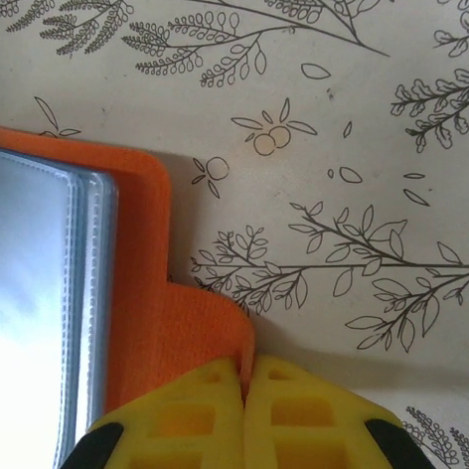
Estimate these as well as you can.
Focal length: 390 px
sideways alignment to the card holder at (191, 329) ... Left 0.013 m.
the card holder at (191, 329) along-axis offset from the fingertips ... 0.008 m.
